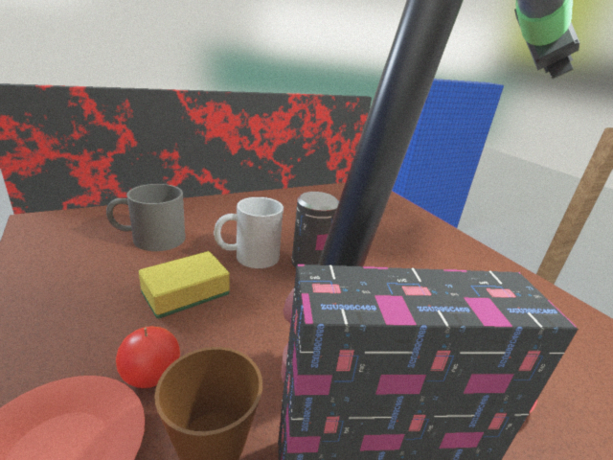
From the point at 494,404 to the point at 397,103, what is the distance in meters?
0.234

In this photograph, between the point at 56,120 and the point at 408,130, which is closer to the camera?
the point at 408,130

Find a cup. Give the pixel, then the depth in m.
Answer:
(209, 402), 0.359 m

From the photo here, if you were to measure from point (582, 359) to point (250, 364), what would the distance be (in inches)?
17.74

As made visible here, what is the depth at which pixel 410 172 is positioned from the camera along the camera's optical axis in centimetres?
202.8

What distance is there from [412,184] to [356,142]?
3.630 feet

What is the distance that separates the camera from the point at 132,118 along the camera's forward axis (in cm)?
77.1

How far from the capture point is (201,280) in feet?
1.624

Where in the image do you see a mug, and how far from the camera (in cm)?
(152, 218), 58.7 cm

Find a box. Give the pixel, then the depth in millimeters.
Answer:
[414,362], 225 millimeters

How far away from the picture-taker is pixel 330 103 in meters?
0.975

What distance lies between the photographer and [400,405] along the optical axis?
244 millimetres

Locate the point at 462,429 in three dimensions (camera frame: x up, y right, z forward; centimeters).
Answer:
(-14.3, 11.2, 26.3)

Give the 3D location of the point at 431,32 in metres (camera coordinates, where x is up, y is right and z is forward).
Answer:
(0.152, 0.096, 0.282)

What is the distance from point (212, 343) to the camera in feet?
1.473

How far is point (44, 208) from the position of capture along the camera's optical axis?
77.0 cm

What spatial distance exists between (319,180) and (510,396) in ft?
2.844

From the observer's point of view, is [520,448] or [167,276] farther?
[167,276]

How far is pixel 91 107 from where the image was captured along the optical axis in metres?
0.728

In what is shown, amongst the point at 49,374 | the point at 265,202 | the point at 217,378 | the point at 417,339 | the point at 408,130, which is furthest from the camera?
the point at 265,202
